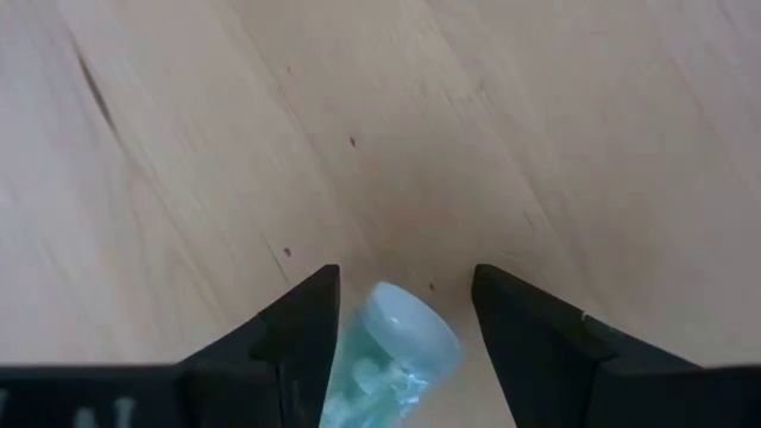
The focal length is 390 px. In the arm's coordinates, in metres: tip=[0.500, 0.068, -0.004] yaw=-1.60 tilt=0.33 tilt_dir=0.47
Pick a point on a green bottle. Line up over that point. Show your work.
Green bottle: at (392, 354)
Spot straight below the gripper: (419, 276)
Error right in the image: about -0.007 m
Error up in the image: about -0.021 m
Image right, in the arm's axes = (cos(yaw), sin(yaw)) = (cos(-1.60), sin(-1.60)) = (-0.029, -1.000)
Image up, in the arm's axes = (-sin(yaw), cos(yaw)) = (1.000, -0.029)
Move = error right * image right + error up * image up = -0.007 * (-0.029, -1.000) + (-0.021) * (1.000, -0.029) = (-0.021, 0.008) m
Target = tip + move = (0.500, 0.068) + (-0.021, 0.008) = (0.479, 0.076) m
Length of the move = sqrt((-0.021)^2 + 0.008^2) = 0.022 m
Already lined up (within 0.02 m)? 0.022 >= 0.02, so no
